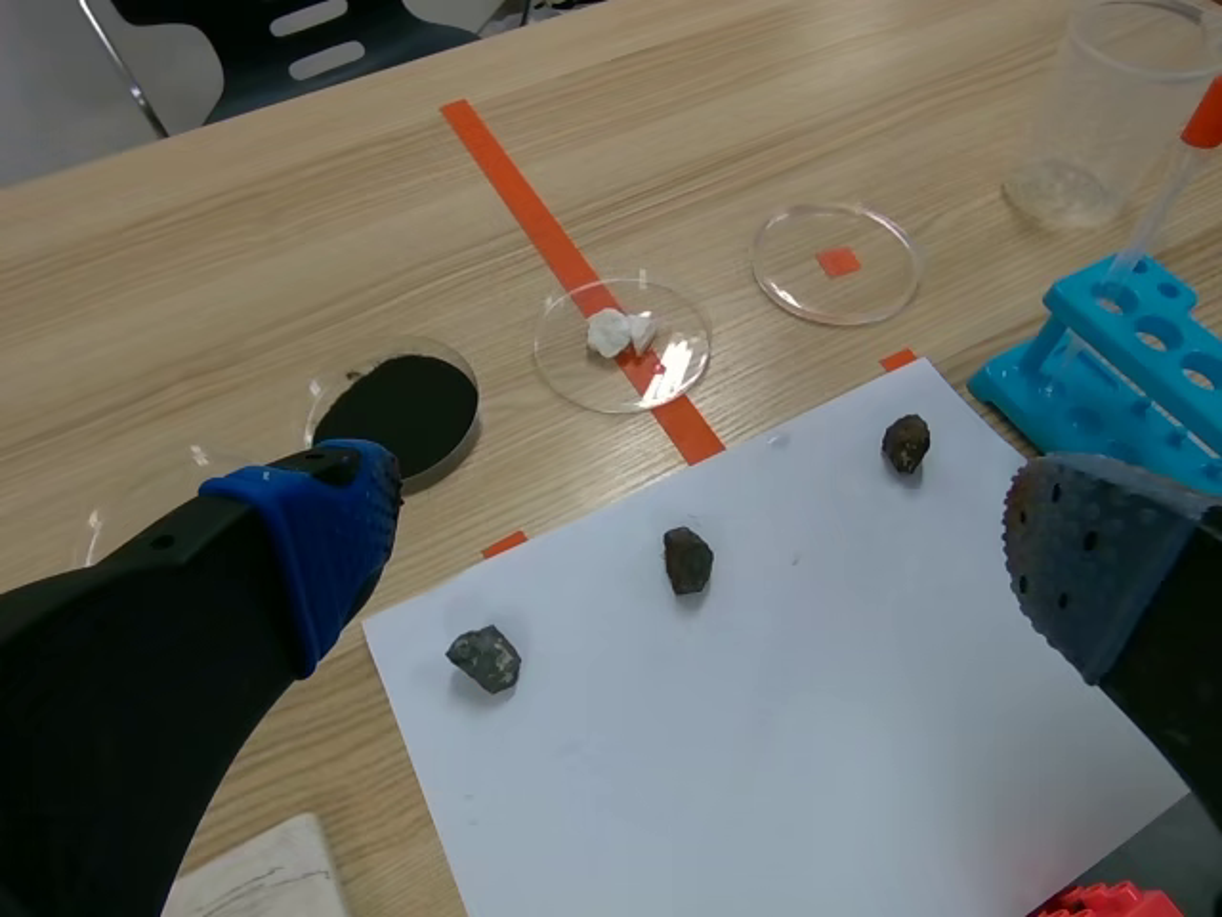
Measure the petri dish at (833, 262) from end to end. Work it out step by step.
Real span ≈ 9.4 cm
Opposite edges: (753, 264), (923, 264)
Span in pixels = 923 - 753 = 170 px
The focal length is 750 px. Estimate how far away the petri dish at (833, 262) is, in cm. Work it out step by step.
Distance from the camera = focal length * real span / span in pixels = 750 * 9.4 / 170 = 41.5 cm
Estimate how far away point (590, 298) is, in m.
0.404
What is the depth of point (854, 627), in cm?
30.6
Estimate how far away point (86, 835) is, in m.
0.064
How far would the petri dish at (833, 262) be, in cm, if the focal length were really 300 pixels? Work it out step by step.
Distance from the camera = focal length * real span / span in pixels = 300 * 9.4 / 170 = 16.6 cm
